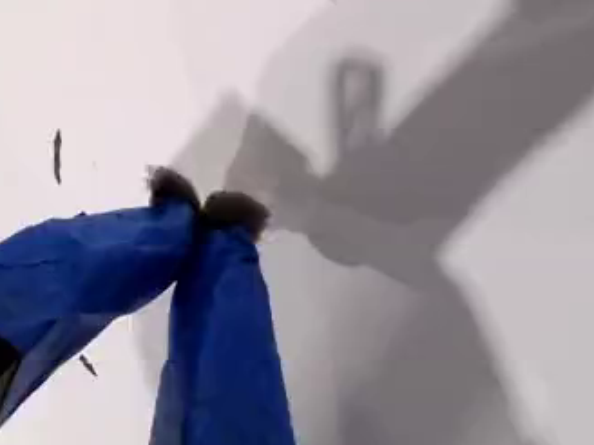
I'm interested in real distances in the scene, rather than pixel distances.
I want to know how far the spot at column 171, row 151 is from the spot at column 138, row 335.
=> 5.6 centimetres
So how far away from us is the spot at column 138, row 335 in this picture?
=> 25.5 centimetres
In three-dimensional space, how far apart are the spot at column 297, row 382 and the spot at column 274, row 178?
=> 5.3 centimetres
